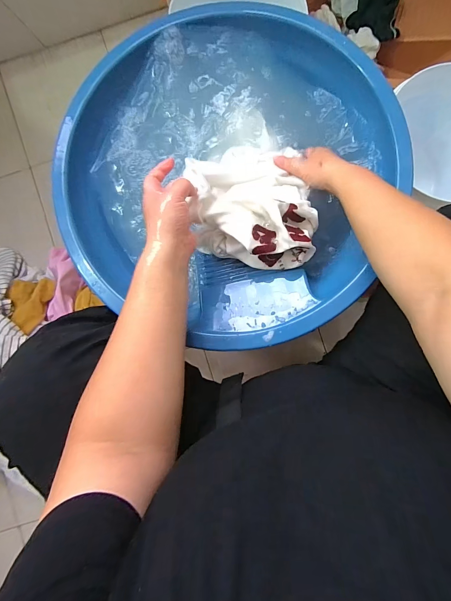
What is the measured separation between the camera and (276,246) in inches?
14.27

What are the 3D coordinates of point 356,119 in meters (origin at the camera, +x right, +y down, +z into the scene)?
(0.200, -0.277, 0.382)

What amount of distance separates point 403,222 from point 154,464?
0.33m

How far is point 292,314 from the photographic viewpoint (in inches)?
14.81

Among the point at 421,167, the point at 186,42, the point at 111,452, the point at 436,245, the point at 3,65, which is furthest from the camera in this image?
the point at 3,65

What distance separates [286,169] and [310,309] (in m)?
0.22

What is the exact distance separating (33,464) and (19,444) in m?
0.03

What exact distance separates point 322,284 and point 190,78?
0.37 metres

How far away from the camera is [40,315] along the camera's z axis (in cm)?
73.1

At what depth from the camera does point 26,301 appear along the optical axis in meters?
0.73

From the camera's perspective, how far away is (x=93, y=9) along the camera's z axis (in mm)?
703

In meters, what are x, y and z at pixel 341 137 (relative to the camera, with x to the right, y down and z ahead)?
(0.185, -0.259, 0.403)

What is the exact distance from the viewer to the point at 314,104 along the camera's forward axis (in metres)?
0.40

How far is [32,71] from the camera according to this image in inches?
30.03

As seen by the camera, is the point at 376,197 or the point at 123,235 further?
the point at 123,235

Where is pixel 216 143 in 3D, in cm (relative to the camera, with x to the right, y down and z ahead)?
(-1.2, -25.0, 42.1)

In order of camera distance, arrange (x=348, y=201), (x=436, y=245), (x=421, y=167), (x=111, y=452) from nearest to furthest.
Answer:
(x=436, y=245) → (x=111, y=452) → (x=348, y=201) → (x=421, y=167)

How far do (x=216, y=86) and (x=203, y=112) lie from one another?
4.4 cm

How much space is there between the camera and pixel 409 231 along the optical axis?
262 millimetres

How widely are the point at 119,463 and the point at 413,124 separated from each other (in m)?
0.87

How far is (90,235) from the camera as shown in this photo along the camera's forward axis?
43.1 centimetres

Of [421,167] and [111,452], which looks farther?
[421,167]

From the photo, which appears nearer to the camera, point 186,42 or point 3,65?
point 186,42
